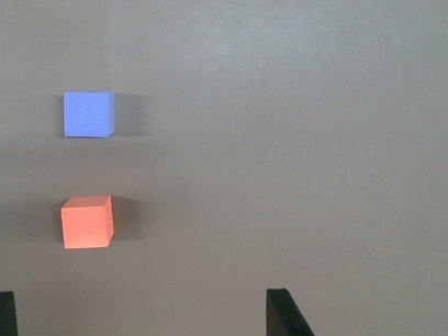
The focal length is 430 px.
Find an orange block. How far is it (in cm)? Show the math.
Position in the image: (87, 216)
Edge pixels: (86, 196), (89, 248)
Size in pixels = √((89 - 86)² + (248 - 196)²) = 52 px
Physical size ≈ 7.6 cm
Distance = focal length · physical size / size in pixels = 430 · 7.6 / 52 = 62.8 cm
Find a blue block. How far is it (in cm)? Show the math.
Position in the image: (87, 110)
Edge pixels: (64, 115), (113, 115)
Size in pixels = 113 - 64 = 49 px
Physical size ≈ 6.6 cm
Distance = focal length · physical size / size in pixels = 430 · 6.6 / 49 = 57.9 cm
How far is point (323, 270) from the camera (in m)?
0.662
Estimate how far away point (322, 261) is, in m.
0.660
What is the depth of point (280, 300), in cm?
15.0
